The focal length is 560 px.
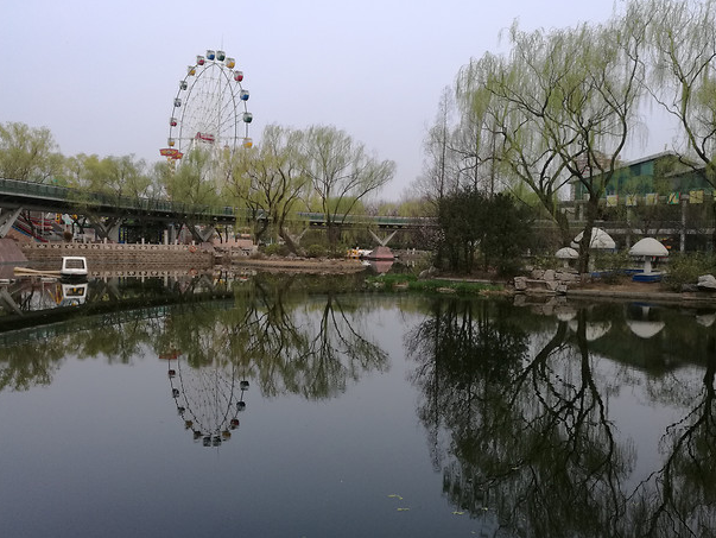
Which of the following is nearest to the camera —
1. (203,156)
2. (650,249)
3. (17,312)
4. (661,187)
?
(17,312)

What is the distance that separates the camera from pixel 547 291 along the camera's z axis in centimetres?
2292

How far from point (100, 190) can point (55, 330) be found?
40.4 m

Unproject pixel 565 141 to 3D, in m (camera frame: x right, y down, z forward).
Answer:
(9.18, -5.61, 24.48)

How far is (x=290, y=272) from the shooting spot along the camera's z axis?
1587 inches

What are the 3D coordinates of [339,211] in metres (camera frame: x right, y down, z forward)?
(-1.81, -5.47, 53.38)

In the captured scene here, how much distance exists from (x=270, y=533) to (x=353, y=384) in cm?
464

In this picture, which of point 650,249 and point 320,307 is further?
point 650,249

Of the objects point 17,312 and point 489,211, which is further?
point 489,211

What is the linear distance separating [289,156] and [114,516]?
4118cm

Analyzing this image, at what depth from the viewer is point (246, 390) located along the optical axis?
815 cm

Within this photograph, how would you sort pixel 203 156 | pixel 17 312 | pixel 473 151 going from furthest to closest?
pixel 203 156 > pixel 473 151 > pixel 17 312

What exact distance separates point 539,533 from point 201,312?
45.5 ft

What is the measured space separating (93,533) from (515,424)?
4.60 metres

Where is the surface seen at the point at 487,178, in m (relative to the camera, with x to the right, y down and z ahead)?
(6.98, -4.86, 29.88)

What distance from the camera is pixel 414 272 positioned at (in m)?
31.6

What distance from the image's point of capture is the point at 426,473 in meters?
5.33

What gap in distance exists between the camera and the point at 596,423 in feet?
22.3

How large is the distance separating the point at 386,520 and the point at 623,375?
6.41 meters

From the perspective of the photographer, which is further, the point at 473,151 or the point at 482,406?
the point at 473,151

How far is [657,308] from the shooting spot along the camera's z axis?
748 inches

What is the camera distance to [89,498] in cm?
472

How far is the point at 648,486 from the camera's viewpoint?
5.12 meters
